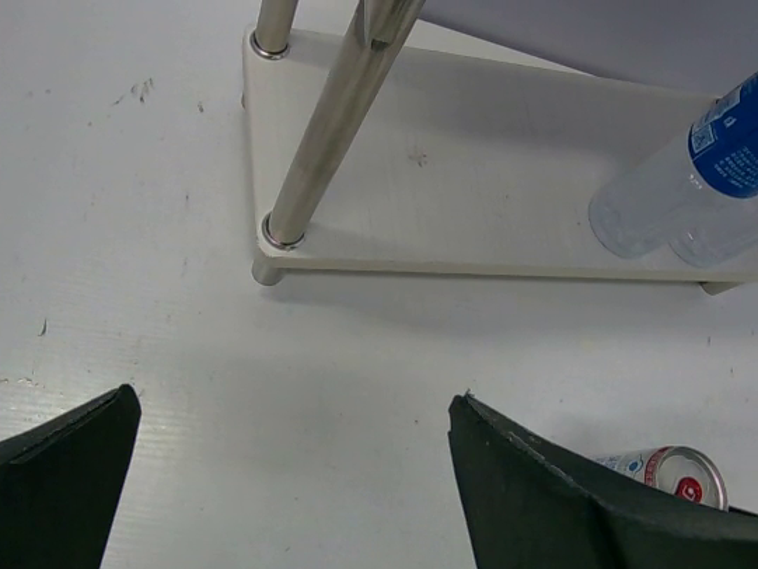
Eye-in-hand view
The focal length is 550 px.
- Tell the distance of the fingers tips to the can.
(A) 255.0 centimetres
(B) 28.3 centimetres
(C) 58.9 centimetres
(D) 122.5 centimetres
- B
